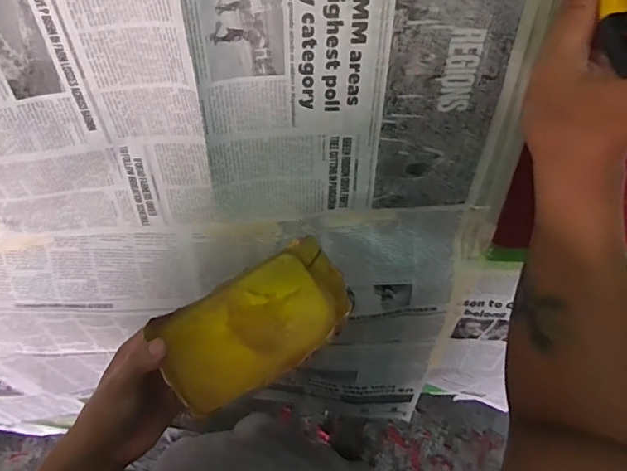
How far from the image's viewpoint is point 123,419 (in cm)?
41.6

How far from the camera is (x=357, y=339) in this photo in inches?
25.22

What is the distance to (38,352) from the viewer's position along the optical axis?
0.634 meters

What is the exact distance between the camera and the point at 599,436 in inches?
14.31

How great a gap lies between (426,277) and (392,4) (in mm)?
311

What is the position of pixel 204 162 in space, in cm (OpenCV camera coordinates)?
(-10.1, -6.8, 44.2)

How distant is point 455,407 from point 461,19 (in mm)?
1360

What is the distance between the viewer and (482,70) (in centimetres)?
40.9

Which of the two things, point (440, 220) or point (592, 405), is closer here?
point (592, 405)

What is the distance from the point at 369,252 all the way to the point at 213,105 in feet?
0.788

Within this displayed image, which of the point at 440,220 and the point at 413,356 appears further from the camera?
the point at 413,356

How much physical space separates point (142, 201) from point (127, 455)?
9.51 inches

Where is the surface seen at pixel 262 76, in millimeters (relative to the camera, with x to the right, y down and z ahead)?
(-43, -133, 404)

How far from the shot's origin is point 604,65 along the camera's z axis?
0.926ft

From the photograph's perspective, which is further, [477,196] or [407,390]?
[407,390]

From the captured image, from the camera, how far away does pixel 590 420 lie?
1.208ft

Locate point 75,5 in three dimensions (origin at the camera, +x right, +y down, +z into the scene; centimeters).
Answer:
(-18.2, -17.6, 35.9)

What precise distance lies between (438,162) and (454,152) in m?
0.017

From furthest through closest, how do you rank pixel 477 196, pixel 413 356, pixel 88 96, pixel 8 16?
pixel 413 356, pixel 477 196, pixel 88 96, pixel 8 16

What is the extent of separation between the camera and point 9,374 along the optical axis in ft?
2.337

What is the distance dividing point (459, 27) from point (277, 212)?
0.236 meters

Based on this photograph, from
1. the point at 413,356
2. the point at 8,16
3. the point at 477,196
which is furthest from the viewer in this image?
the point at 413,356

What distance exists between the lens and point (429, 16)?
14.94 inches
